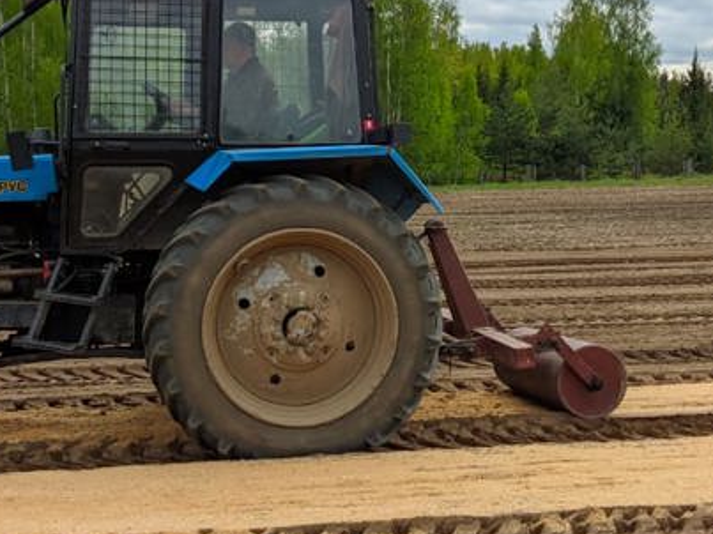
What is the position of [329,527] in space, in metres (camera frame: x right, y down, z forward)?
(-0.11, 1.06, 4.68)

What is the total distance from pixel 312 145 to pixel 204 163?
575 millimetres

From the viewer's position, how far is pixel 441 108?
140ft

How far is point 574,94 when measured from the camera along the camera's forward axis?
5436 cm

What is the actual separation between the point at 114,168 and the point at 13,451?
1613mm

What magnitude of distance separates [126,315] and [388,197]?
1533 mm

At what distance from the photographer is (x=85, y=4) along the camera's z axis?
5.51 metres

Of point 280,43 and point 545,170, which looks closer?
point 280,43

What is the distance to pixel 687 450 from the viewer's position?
5.99m

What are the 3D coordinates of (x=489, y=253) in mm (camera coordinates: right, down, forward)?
(1991, -210, 16967)

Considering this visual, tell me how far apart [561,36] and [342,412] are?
195 ft

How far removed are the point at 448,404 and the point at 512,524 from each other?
2290 millimetres

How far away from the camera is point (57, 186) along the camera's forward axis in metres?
5.82

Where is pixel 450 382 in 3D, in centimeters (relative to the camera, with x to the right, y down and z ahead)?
(64, 79, 780)

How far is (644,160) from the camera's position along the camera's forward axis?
54240mm

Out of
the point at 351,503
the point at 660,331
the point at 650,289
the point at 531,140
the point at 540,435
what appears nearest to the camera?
the point at 351,503

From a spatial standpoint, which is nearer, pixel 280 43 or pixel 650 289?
pixel 280 43

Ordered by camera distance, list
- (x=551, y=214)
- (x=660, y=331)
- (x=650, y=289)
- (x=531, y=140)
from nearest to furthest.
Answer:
(x=660, y=331) < (x=650, y=289) < (x=551, y=214) < (x=531, y=140)

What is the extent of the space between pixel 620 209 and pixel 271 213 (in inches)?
877

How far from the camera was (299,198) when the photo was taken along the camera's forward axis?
557 centimetres

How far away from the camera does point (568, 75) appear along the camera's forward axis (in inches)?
2320

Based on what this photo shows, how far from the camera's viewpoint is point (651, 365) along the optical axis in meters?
8.80
